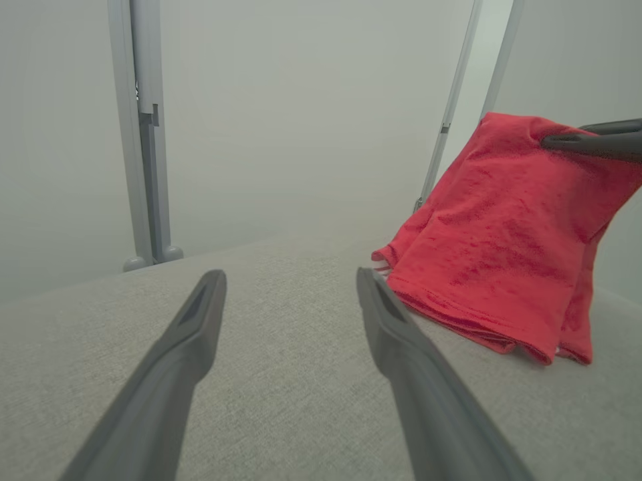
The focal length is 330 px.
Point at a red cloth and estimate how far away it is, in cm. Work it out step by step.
Position in the image: (489, 254)
Edges: (471, 339), (543, 118)
Span in pixels = sqrt((543 - 471)^2 + (339 - 118)^2) = 232 px
Real span ≈ 20.8 cm
Distance from the camera = focal length * real span / span in pixels = 330 * 20.8 / 232 = 29.6 cm
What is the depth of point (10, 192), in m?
0.451
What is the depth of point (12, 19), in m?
0.389
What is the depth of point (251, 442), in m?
0.177
